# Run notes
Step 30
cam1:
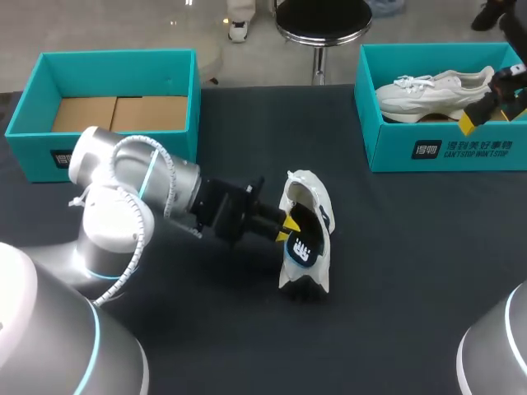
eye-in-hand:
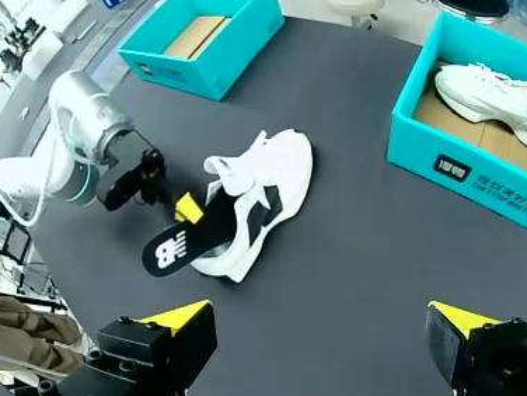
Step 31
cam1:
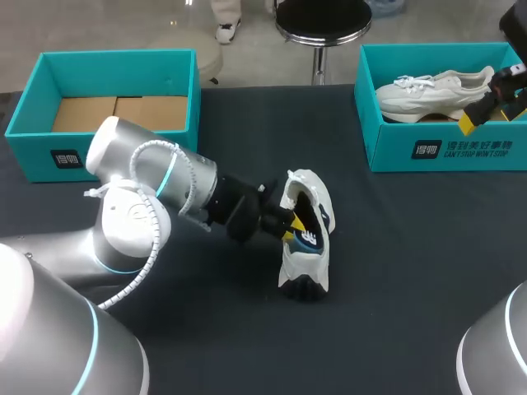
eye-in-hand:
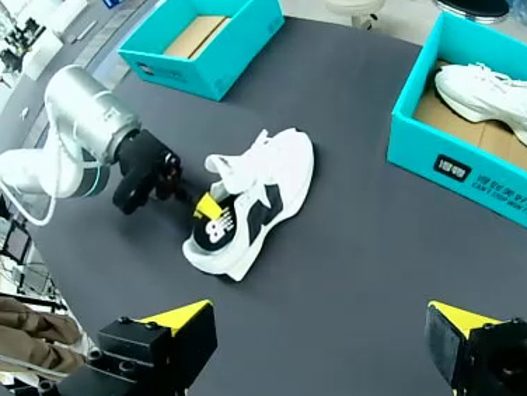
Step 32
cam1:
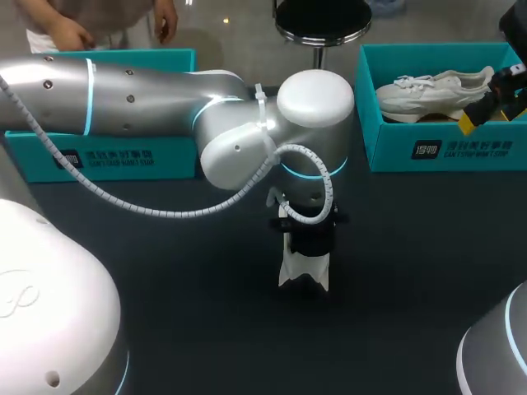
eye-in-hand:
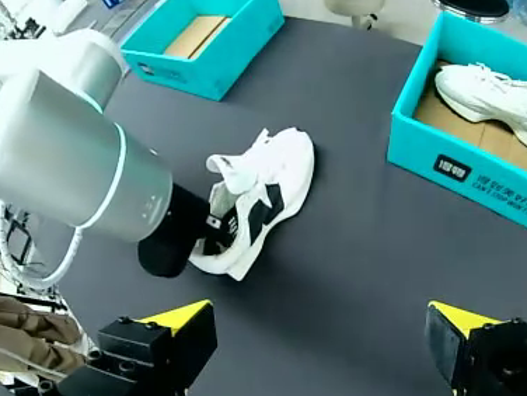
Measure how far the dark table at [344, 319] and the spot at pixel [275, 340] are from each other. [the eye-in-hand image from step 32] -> About 12.0 cm, straight-line.
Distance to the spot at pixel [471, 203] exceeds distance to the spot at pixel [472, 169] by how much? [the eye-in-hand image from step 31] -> Around 6.8 cm, I think.
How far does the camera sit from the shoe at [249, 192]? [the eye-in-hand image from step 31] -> 45.0 cm.
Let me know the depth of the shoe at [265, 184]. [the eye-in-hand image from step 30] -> Estimated at 46.8 cm.
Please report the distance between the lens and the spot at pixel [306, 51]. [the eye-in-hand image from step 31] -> It's roughly 64.0 cm from the lens.
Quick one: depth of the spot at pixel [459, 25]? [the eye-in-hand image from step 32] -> 40.5 cm from the camera.
